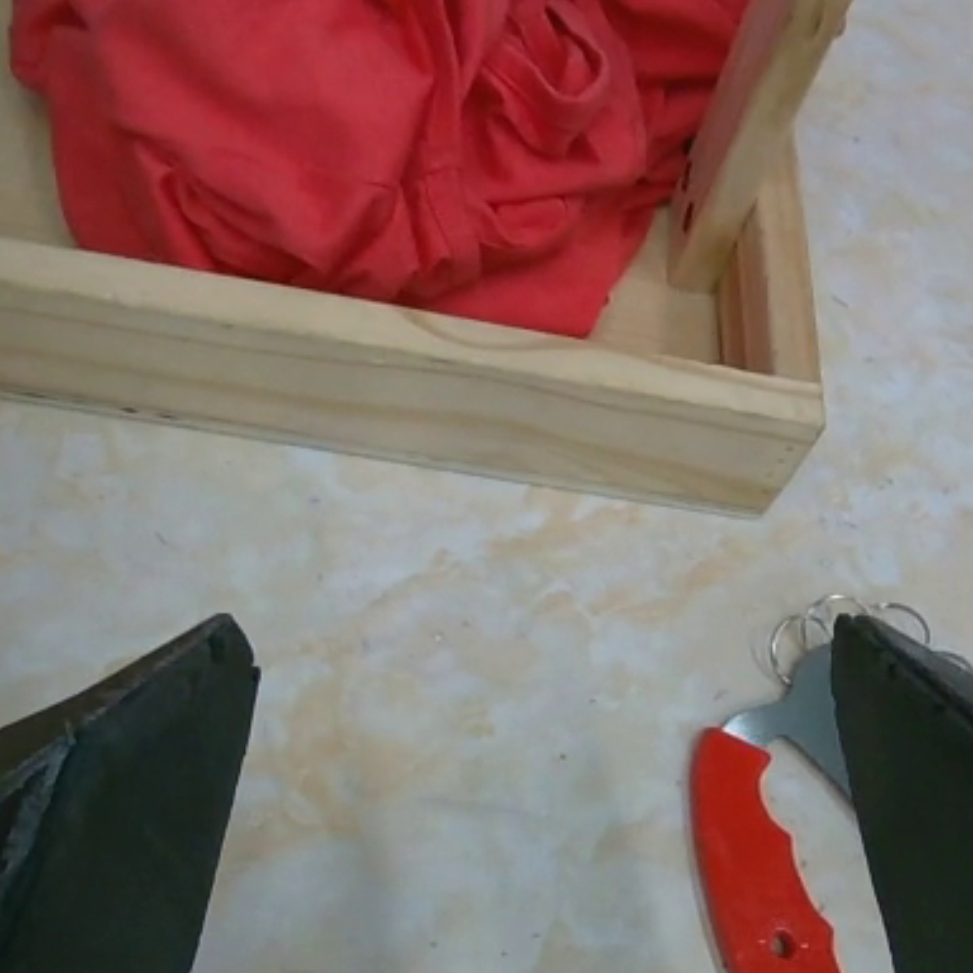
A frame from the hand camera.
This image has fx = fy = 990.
the red cloth at (414, 105) lateral displacement from the fingertips	38 mm to the left
the red cloth at (414, 105) along-axis distance ahead of gripper	191 mm
